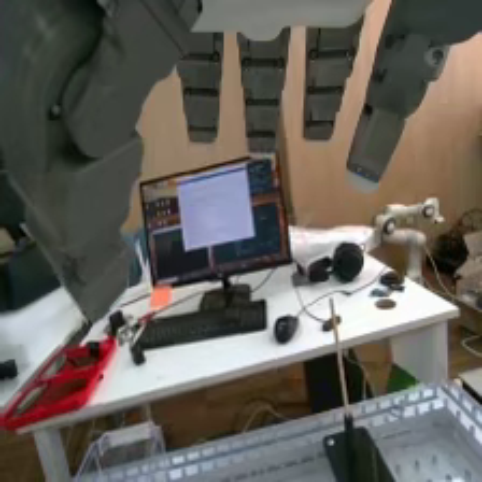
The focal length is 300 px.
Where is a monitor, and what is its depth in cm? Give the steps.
Pixel: (222, 222)
Opposite edges: (147, 231), (284, 211)
Span in the image = sqrt((284 - 147)^2 + (231 - 211)^2) = 138 px
Physical span: about 51.6 cm
Distance from the camera = focal length * physical span / span in the image = 300 * 51.6 / 138 = 112.2 cm
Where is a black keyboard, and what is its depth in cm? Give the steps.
Pixel: (252, 317)
Opposite edges: (139, 336), (264, 314)
Span in the image = sqrt((264 - 139)^2 + (336 - 314)^2) = 127 px
Physical span: about 42.1 cm
Distance from the camera = focal length * physical span / span in the image = 300 * 42.1 / 127 = 99.4 cm
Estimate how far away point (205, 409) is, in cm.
175.5
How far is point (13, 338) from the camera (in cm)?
94.0
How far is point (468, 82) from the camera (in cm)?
262.4
